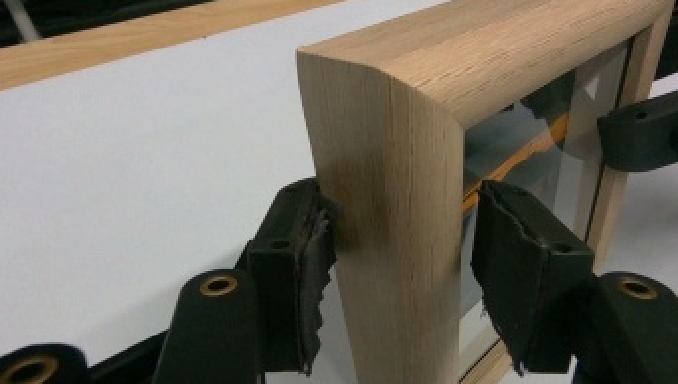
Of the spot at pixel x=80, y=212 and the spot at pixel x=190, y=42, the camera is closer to the spot at pixel x=80, y=212.
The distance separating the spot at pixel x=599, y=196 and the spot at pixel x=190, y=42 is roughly eleven inches.
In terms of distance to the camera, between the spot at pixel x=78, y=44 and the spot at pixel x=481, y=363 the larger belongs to the spot at pixel x=78, y=44.
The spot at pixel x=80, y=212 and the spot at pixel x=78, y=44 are eight inches apart.
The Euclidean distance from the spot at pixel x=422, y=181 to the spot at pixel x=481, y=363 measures four inches.
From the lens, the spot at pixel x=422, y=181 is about three inches away.
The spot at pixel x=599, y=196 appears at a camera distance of six inches.
